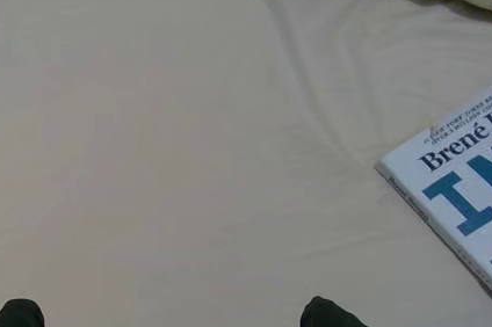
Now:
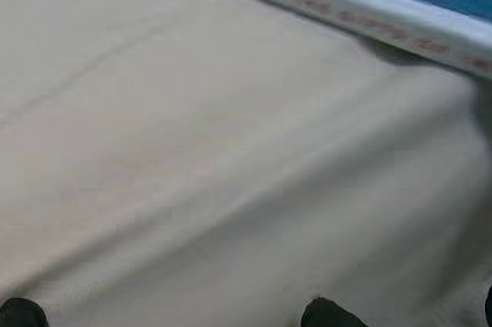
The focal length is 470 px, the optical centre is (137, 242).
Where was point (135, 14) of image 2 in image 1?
[377, 233]
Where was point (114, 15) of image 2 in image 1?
[367, 230]
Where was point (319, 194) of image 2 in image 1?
out of view
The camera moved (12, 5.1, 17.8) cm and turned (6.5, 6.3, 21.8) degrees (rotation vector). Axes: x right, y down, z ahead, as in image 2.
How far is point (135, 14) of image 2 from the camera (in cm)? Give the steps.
In image 1: (377, 233)
Lens distortion: small
With the camera's turn undone = (377, 233) rotated by (-6.5, -6.3, -21.8) degrees = (306, 210)
Parallax in y = 210 - 14 = 196 px
Pixels from centre = 210 - 242 = -32 px
Depth = (focal length * move down - pixels from centre * move ahead) / parallax = (470 * 5.1 - (-32) * 17.8) / 196 = (2397 - (-569.6)) / 196 = 2966.6 / 196 = 15.1 cm
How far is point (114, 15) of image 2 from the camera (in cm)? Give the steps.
In image 1: (367, 230)
Lens distortion: small
With the camera's turn undone = (367, 230) rotated by (-6.5, -6.3, -21.8) degrees = (296, 210)
Parallax in y = 210 - 15 = 195 px
Pixels from centre = 210 - 242 = -32 px
Depth = (focal length * move down - pixels from centre * move ahead) / parallax = (470 * 5.1 - (-32) * 17.8) / 195 = (2397 - (-569.6)) / 195 = 2966.6 / 195 = 15.2 cm
